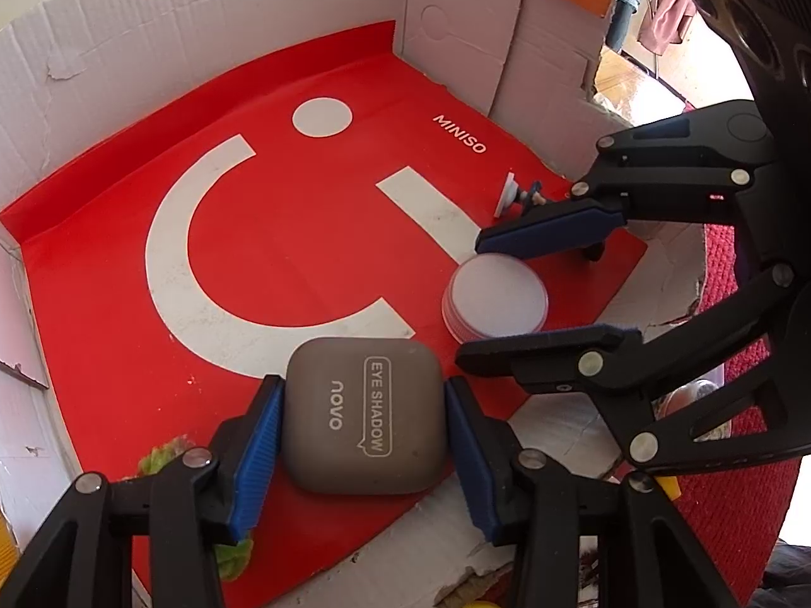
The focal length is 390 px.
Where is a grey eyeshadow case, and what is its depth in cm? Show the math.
Position in the image: (362, 403)
Edge pixels: (283, 414), (444, 418)
Size in the image = √((444 - 283)² + (418 - 414)²) = 161 px
True size ≈ 4.6 cm
Distance from the camera = focal length × true size / size in the image = 390 × 4.6 / 161 = 11.1 cm
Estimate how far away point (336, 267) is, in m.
0.154
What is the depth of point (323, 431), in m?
0.100
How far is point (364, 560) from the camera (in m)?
0.095
